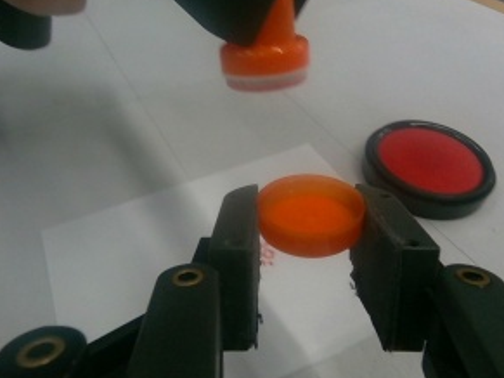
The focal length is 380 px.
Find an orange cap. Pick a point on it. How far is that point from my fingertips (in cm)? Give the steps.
Where the fingertips would meet: pixel (302, 217), depth ≈ 11.2 cm
Orange cap: pixel (264, 66), depth ≈ 10.5 cm
Forward = object depth - fingertip depth = 10.5 - 11.2 = -0.7 cm
Right of the fingertips ≈ -1.1 cm
Down from the fingertips ≈ -4.2 cm
Distance = sqrt(forward^2 + right^2 + down^2) = sqrt((-0.7)^2 + (-1.1)^2 + (-4.2)^2) = 4.4 cm
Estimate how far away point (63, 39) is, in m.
0.304
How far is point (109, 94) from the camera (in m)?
0.253
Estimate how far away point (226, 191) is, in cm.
19.6
